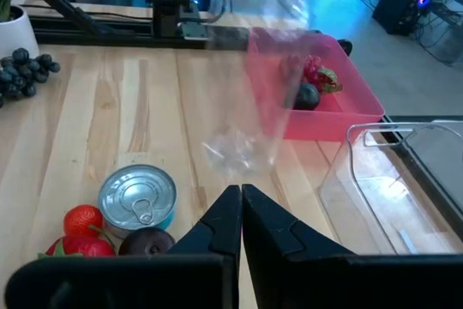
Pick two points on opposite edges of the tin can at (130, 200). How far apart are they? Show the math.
Actual size ≈ 8.4 cm
Edges: (98, 207), (175, 191)
Apparent size = √((175 − 98)² + (207 − 191)²) = 79 px
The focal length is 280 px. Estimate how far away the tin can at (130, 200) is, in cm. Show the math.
Depth = focal length × actual size ÷ apparent size = 280 × 8.4 ÷ 79 = 29.8 cm
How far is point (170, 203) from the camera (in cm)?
31.4
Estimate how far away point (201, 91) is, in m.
0.505
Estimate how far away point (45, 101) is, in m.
0.430
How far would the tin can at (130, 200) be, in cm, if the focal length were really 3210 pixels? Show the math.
Depth = focal length × actual size ÷ apparent size = 3210 × 8.4 ÷ 79 = 341.3 cm
